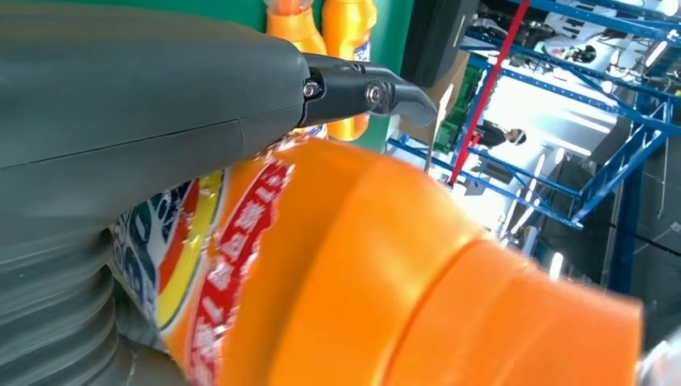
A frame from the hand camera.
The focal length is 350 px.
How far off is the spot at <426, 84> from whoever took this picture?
Around 30.2 in.
